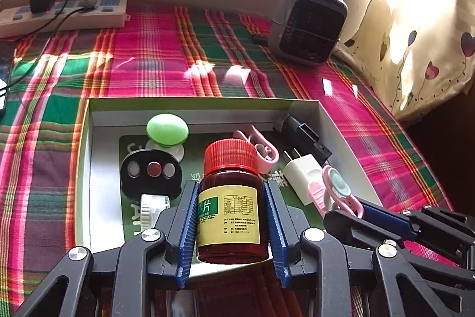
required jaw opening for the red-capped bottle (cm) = 3.0
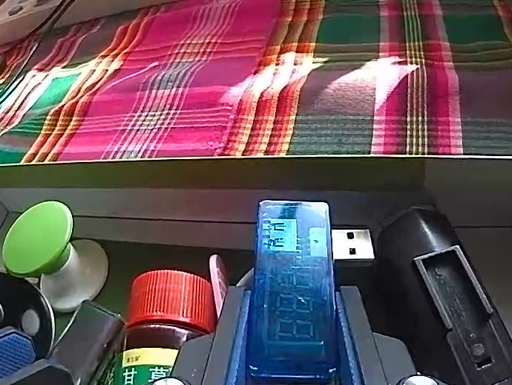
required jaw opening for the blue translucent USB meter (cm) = 2.2
